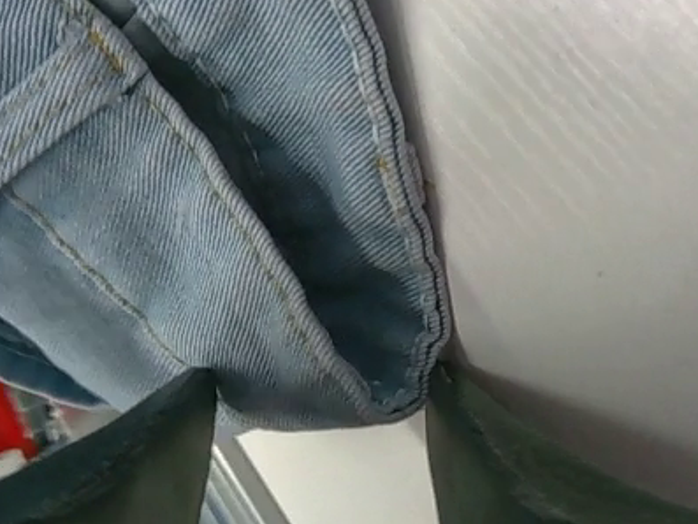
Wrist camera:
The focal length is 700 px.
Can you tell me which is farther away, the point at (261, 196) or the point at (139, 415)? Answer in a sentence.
Measured from the camera, the farther of the point at (261, 196) and the point at (139, 415) is the point at (261, 196).
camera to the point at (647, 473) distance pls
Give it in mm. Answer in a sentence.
The image puts the point at (647, 473) at a depth of 108 millimetres.
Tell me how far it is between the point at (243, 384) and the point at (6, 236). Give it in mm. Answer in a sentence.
Going straight from the point at (243, 384) to the point at (6, 236) covers 58 millimetres.
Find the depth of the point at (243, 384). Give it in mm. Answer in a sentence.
The camera sees the point at (243, 384) at a depth of 148 millimetres.
